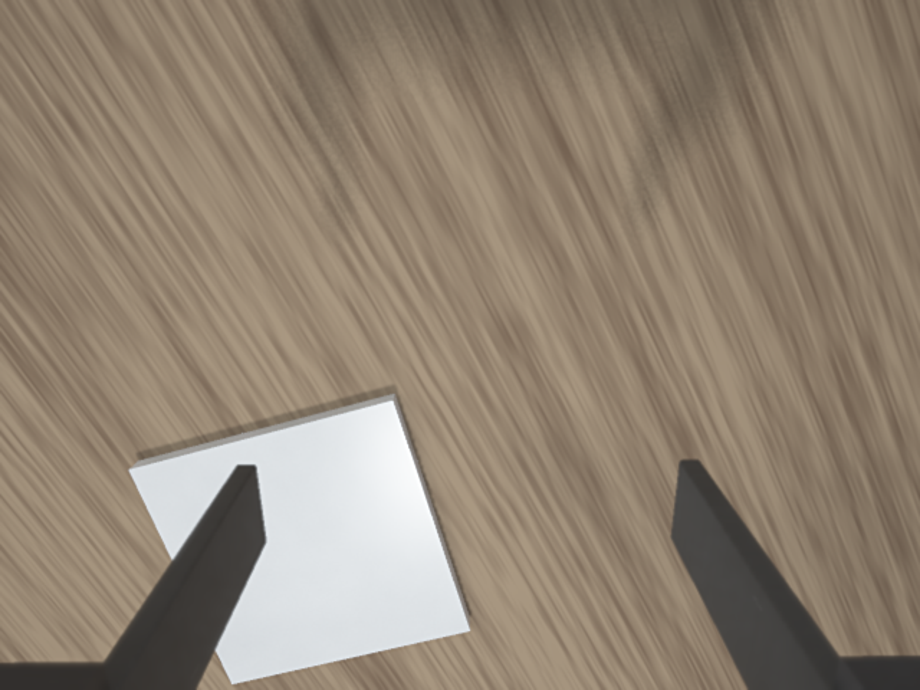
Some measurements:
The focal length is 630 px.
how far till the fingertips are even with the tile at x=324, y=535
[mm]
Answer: 90 millimeters.
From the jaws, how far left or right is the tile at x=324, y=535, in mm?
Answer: Left: 55 millimeters.
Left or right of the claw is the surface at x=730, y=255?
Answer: Right.
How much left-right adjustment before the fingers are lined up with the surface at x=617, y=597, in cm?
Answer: Right: 6.3 centimeters.
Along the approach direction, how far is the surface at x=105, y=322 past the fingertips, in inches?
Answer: 4.0 inches.
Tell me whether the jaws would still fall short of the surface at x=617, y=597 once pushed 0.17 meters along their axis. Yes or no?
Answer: No.
